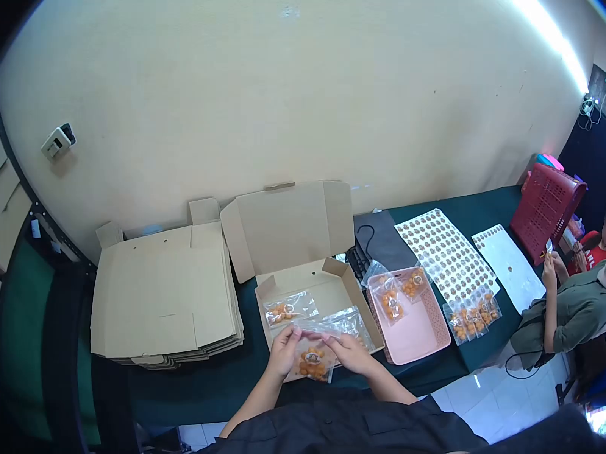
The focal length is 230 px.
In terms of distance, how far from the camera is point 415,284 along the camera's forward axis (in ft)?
2.455

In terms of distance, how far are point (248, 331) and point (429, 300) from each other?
24.95 inches

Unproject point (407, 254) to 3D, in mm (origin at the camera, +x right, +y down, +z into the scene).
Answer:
(407, 108, 844)

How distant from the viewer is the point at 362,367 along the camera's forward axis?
366 mm

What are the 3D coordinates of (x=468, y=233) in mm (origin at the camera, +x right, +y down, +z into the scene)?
(825, 29, 948)

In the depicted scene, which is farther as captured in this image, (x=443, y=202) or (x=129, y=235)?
(x=443, y=202)

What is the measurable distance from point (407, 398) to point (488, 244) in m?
0.990

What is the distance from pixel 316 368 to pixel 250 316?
333mm

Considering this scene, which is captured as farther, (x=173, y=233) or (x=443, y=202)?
(x=443, y=202)

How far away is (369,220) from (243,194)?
54.1 centimetres

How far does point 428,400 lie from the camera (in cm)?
24.9

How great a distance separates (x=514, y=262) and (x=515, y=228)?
331 mm

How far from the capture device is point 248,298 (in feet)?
2.480

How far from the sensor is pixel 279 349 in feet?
1.333

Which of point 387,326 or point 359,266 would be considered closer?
point 387,326

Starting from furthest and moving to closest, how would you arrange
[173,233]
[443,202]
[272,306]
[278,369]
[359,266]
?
[443,202] → [359,266] → [272,306] → [173,233] → [278,369]

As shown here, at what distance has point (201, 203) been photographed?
68.2 cm

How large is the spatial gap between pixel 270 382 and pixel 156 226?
633mm

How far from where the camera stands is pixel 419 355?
599 mm

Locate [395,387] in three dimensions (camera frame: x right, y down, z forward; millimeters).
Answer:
(174, 310, 342)

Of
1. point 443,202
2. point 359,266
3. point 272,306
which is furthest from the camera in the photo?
point 443,202

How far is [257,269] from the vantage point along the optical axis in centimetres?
84.0

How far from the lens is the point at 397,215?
3.277 ft
